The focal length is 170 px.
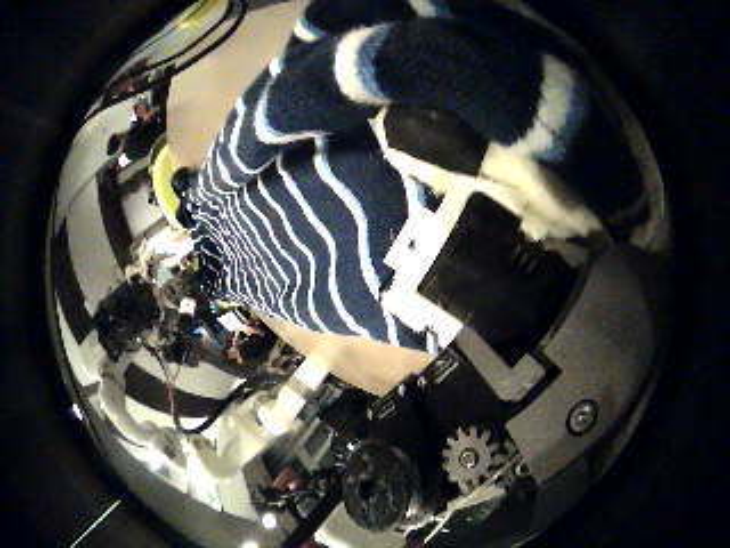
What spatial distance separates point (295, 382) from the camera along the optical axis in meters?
0.471

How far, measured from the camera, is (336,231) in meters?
0.108

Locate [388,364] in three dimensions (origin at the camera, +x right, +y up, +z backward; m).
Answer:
(0.036, -0.114, -0.191)

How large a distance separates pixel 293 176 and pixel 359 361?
0.246 m

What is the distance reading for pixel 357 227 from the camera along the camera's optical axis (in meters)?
0.098

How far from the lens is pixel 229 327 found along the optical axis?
5.412 feet

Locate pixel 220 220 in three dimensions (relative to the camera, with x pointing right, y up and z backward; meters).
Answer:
(-0.201, 0.071, -0.200)

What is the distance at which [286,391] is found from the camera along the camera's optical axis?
45.0 centimetres

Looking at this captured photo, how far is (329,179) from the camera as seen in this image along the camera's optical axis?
8.7cm

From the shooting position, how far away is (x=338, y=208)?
0.317 ft

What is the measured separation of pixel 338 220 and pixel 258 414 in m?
0.645

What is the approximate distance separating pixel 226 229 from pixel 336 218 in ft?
0.660

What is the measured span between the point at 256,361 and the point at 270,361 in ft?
0.434

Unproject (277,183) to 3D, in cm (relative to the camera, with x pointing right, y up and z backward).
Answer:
(-5.8, 6.1, -10.7)

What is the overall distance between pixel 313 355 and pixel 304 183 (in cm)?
39.7

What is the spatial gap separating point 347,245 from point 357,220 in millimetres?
20

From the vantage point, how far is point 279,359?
145.4 cm

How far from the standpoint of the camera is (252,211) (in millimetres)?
143
